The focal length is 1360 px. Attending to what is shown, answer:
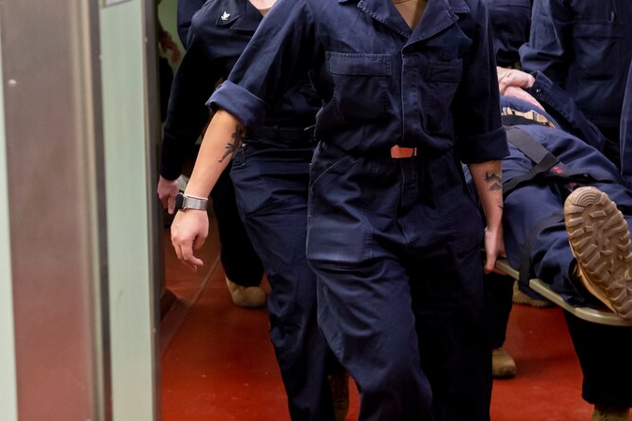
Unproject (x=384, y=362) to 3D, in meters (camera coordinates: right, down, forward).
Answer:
(0.15, 0.32, 2.88)

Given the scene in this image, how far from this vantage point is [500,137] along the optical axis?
3.10 m

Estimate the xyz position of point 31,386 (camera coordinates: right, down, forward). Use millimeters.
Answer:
(-418, 259, 2039)

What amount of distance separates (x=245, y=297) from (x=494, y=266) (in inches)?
120

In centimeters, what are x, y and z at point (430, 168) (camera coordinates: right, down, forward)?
(25, -9, 295)

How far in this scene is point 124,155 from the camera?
220cm

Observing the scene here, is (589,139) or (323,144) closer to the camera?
(323,144)

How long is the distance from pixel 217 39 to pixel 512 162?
1.01 m

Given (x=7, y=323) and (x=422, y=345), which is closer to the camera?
(x=7, y=323)

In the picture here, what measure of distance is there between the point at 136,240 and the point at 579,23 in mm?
2219

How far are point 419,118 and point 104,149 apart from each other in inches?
39.0

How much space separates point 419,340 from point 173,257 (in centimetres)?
436

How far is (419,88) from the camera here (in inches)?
114

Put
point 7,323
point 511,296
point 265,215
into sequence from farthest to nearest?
1. point 511,296
2. point 265,215
3. point 7,323

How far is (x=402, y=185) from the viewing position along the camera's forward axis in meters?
2.92

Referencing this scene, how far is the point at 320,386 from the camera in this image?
12.7 ft

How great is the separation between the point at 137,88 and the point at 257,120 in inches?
25.4

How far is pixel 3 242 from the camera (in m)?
2.01

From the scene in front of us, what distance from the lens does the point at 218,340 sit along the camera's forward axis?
5.58m

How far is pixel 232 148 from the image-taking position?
290 centimetres

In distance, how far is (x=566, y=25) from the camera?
13.6 feet

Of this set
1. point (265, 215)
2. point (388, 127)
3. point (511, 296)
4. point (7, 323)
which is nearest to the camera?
point (7, 323)
